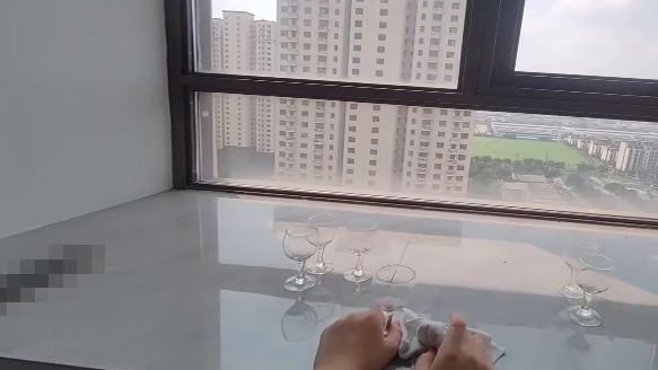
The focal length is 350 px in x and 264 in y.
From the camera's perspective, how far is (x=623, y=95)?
2.953 feet

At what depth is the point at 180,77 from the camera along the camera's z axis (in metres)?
1.196

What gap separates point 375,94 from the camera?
1.215m

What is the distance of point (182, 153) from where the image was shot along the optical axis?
1.344m

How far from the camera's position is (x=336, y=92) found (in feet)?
4.233

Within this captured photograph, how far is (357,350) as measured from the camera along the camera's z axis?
0.477 meters

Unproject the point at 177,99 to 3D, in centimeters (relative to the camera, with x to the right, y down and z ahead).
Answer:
(-44.6, -35.8, 124.9)

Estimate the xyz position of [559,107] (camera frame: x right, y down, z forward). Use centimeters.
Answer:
(75.0, -33.3, 98.3)

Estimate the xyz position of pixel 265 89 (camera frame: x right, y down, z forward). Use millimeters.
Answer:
(-241, -497, 1466)

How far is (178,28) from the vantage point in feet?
3.633

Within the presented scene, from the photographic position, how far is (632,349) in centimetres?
104.7

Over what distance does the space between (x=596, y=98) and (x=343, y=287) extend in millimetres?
1060

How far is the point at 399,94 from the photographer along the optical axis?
1.161m

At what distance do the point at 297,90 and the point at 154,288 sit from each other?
94.5 cm

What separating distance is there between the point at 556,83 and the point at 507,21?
0.365 metres
